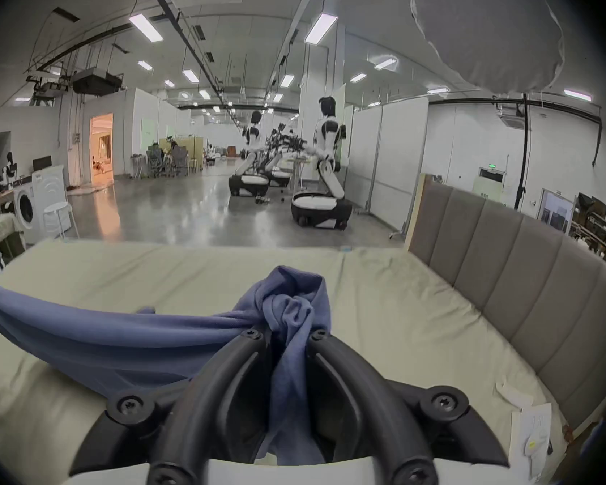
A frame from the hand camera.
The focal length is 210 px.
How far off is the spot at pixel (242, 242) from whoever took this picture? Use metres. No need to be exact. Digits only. 1.98
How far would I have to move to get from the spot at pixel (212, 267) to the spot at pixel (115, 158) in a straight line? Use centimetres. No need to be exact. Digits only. 769
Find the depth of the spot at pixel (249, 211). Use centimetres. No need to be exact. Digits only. 290
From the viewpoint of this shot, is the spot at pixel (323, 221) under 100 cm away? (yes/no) No.
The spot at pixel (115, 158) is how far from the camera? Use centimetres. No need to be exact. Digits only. 455
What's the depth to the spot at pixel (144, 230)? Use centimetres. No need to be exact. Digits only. 195
